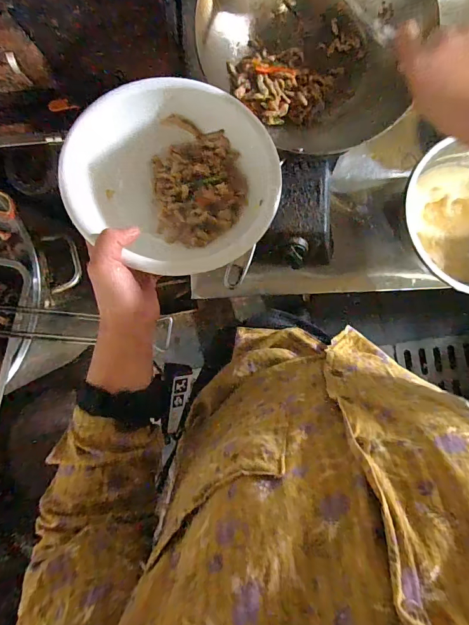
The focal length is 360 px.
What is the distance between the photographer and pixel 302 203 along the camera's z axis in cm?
53.7

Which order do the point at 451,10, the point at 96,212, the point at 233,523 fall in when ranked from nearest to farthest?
the point at 233,523 < the point at 96,212 < the point at 451,10

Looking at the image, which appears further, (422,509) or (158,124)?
(158,124)

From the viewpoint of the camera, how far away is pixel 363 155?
2.059 feet

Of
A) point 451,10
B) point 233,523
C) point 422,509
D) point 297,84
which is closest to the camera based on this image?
point 422,509

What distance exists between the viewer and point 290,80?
1.655 feet

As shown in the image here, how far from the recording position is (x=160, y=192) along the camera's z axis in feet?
1.347

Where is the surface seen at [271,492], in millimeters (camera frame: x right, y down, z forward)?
(21, 97, 218)

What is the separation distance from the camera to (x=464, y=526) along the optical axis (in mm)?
179

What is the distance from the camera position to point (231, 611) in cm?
18.6

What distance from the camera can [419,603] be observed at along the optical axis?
16.7 cm

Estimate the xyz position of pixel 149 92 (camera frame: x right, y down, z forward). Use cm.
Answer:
(-9.6, -25.0, 38.3)

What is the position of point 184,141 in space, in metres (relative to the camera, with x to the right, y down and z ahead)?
(-0.059, -0.209, 0.418)

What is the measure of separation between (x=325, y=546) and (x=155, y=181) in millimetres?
374

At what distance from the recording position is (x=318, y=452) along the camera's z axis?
235 millimetres

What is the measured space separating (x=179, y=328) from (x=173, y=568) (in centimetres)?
42.9

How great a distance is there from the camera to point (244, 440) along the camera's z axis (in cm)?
26.5

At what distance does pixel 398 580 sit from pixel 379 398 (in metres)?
0.134

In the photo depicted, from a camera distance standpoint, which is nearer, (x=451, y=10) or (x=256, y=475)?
(x=256, y=475)

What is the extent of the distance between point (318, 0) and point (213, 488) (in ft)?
2.206

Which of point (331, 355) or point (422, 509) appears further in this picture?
point (331, 355)

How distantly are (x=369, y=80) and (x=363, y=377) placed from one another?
0.449 metres

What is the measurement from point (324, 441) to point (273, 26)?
23.30 inches
